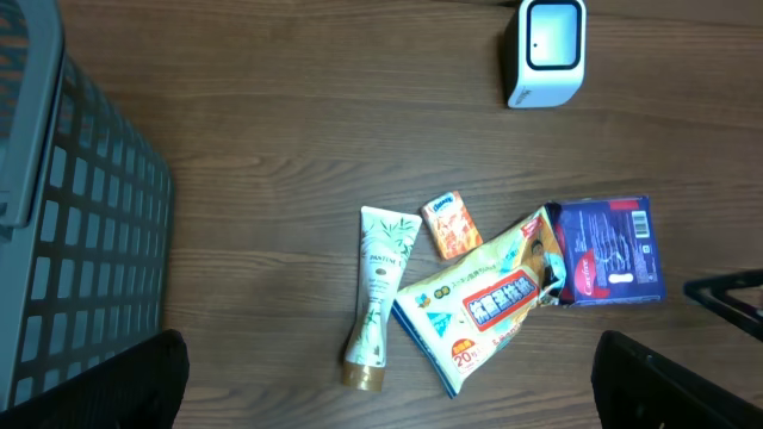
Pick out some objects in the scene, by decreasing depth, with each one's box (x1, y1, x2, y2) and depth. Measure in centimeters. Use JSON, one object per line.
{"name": "white electronic device", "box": [502, 0, 587, 108], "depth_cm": 48.4}
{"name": "small orange box", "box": [421, 191, 483, 260], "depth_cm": 48.3}
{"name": "white green tube", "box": [343, 206, 422, 391], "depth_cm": 47.3}
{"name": "purple box", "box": [553, 197, 665, 305], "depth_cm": 46.2}
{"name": "wet wipes pack", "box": [392, 207, 566, 397], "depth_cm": 45.1}
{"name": "blue plastic basket", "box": [0, 0, 174, 411], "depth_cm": 27.7}

